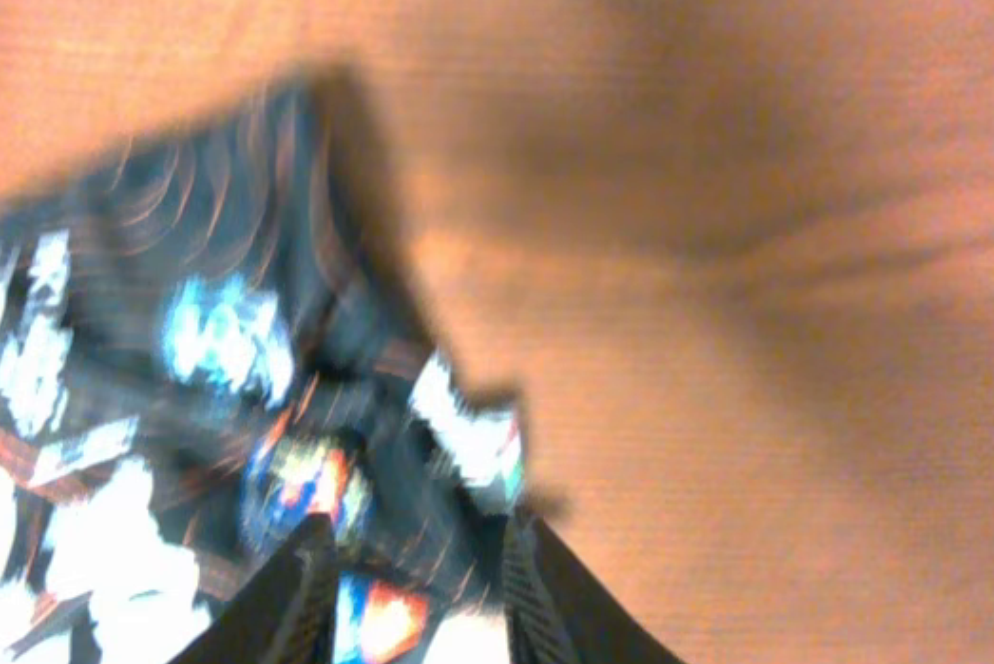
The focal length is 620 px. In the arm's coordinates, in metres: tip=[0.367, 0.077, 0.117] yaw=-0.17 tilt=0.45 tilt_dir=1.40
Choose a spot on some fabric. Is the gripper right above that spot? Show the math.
Fabric: at (120, 370)
Going straight down, the gripper lands at: (416, 436)
Gap right in the image ≈ -0.106 m
Gap up in the image ≈ 0.022 m
Image right, in the arm's axes = (cos(yaw), sin(yaw)) = (cos(-0.17), sin(-0.17)) = (0.986, -0.169)
Image up, in the arm's axes = (-sin(yaw), cos(yaw)) = (0.169, 0.986)
Move = gap right × image right + gap up × image up = -0.106 × (0.986, -0.169) + 0.022 × (0.169, 0.986) = (-0.101, 0.040) m
Goal = tip + move = (0.367, 0.077) + (-0.101, 0.040) = (0.266, 0.117) m
Distance to move = √((-0.101)² + 0.040²) = 0.109 m
Lined up (within 0.02 m)? 0.109 ≥ 0.02, so no
